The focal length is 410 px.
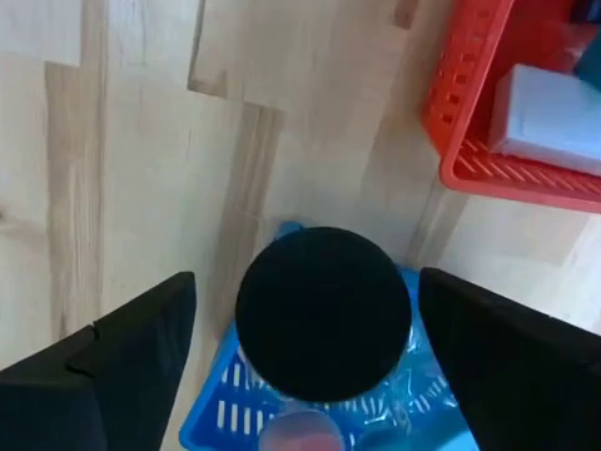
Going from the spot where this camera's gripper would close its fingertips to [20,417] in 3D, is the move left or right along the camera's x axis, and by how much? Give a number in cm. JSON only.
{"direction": "left", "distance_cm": 3.5}

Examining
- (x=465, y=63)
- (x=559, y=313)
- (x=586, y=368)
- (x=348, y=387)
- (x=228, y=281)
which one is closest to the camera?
(x=586, y=368)

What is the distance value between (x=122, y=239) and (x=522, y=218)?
209mm

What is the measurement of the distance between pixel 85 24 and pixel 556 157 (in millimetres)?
197

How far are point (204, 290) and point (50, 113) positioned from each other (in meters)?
0.11

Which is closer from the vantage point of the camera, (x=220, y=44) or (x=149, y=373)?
(x=149, y=373)

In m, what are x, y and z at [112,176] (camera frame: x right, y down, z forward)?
(-0.087, -0.023, 0.183)

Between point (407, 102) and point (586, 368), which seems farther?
point (407, 102)

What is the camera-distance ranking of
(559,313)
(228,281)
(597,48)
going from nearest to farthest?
1. (597,48)
2. (228,281)
3. (559,313)

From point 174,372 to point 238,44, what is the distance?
5.25 inches

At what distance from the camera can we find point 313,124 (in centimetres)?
18.6

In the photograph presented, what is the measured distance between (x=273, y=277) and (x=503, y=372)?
0.185 feet

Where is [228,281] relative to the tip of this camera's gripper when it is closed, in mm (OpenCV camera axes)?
(-43, 12, 106)

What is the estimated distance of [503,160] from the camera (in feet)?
0.56

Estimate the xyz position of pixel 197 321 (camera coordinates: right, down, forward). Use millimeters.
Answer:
(-58, 53, 224)

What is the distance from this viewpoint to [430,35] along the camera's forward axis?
17.7cm

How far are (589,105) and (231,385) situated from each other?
199mm

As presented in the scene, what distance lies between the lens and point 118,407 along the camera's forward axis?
0.06 m

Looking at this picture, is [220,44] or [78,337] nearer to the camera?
[78,337]

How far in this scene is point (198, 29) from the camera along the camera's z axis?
6.39 inches

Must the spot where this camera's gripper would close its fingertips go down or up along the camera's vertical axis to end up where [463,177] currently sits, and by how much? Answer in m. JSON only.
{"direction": "up", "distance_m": 0.034}

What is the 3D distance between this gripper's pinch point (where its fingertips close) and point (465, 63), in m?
0.10

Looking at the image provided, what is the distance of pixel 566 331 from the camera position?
0.241 feet

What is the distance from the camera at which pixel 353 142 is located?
0.19 m

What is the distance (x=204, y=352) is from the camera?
0.23 meters

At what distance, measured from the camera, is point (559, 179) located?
170 mm

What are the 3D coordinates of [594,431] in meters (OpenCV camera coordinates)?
(0.041, 0.029, 0.059)
